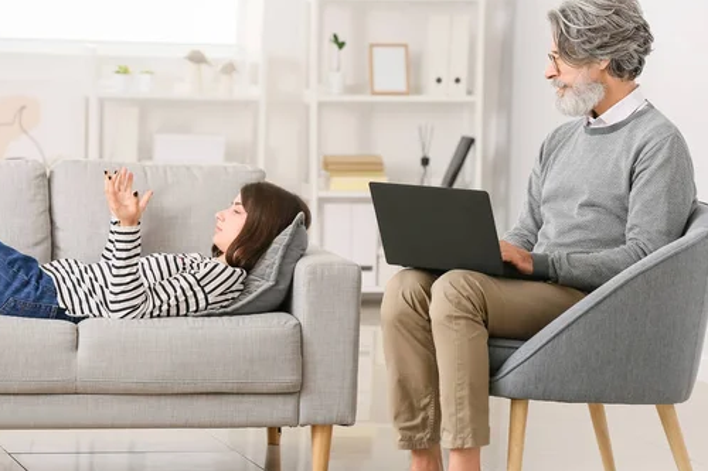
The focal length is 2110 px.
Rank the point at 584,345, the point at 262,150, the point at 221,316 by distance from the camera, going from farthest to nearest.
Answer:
the point at 262,150, the point at 221,316, the point at 584,345

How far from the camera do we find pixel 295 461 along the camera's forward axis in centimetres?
536

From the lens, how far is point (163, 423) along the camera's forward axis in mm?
4846

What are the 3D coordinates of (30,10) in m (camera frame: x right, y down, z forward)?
(-1.55, -1.08, 10.07)

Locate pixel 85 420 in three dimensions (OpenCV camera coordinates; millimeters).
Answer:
(-611, 423, 4797)

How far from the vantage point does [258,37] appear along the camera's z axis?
1017cm

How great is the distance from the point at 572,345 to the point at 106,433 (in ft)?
6.77

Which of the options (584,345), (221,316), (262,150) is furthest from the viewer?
(262,150)

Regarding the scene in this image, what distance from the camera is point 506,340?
4387 mm

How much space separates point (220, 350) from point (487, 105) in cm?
596

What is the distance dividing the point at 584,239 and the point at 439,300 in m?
0.44

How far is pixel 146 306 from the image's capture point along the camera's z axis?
4.95 metres

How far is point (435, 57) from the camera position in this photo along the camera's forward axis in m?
10.1

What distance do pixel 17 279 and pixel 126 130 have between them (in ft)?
16.0

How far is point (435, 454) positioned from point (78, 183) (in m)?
1.58

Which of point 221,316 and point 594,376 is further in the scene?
point 221,316

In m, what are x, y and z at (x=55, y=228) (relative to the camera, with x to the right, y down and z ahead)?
(-0.80, -0.02, 5.66)

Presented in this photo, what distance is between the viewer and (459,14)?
10.5 metres

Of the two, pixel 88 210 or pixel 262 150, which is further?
pixel 262 150

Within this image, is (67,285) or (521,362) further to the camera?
(67,285)

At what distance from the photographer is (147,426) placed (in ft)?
15.9

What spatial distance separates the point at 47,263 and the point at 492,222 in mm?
1593

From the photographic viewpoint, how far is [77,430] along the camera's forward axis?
6.00 m
